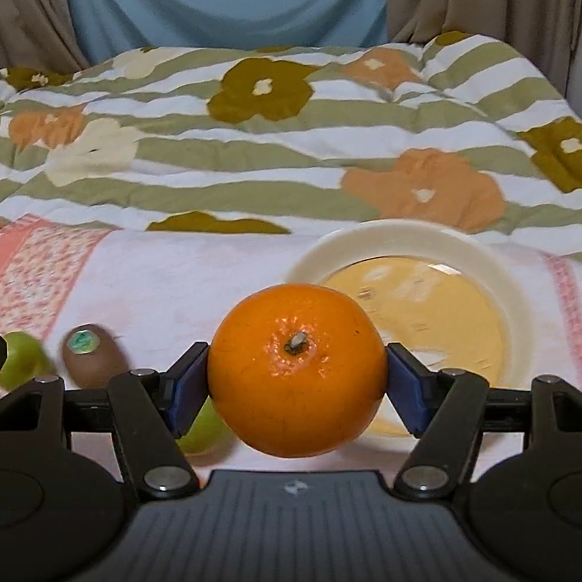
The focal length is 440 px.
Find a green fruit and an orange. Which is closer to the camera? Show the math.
Green fruit: pixel (28, 361), depth ~ 28.6 cm
Orange: pixel (295, 364), depth ~ 11.5 cm
Comparison: 11.5 < 28.6
Closer to the camera: orange
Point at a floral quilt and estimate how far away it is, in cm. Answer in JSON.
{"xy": [452, 130], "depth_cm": 79.9}
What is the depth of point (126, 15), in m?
1.381
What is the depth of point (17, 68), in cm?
125.0
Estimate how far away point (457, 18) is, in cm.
104.3
